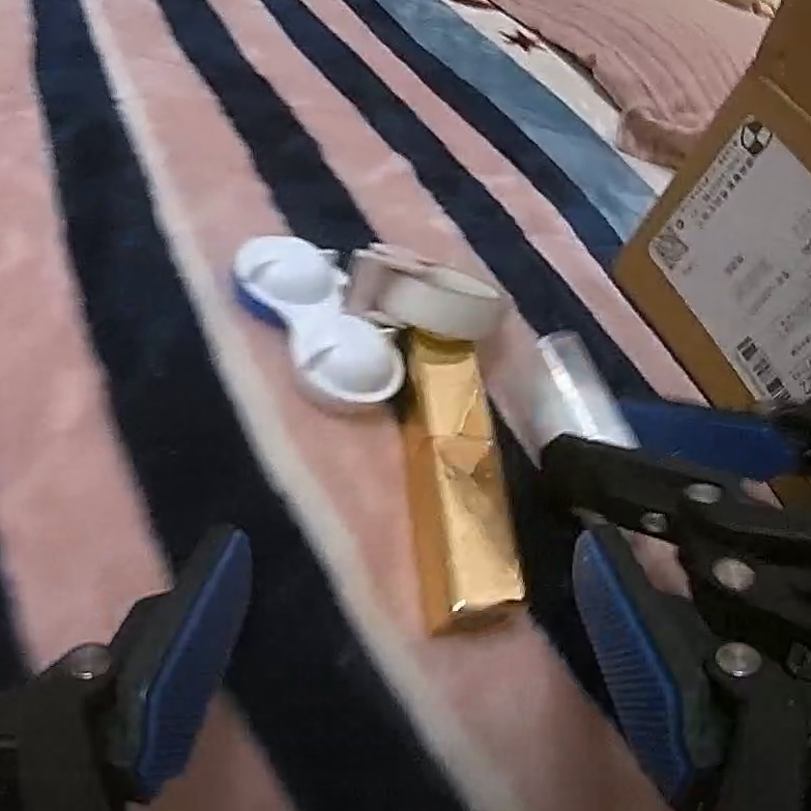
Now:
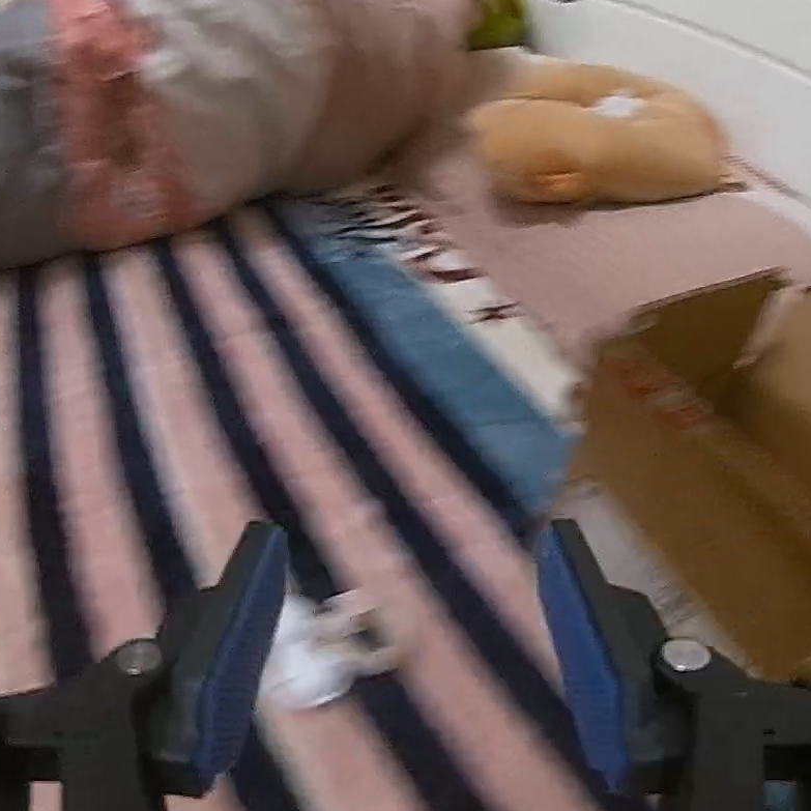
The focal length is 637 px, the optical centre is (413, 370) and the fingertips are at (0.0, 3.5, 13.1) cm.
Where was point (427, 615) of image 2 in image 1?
[493, 300]
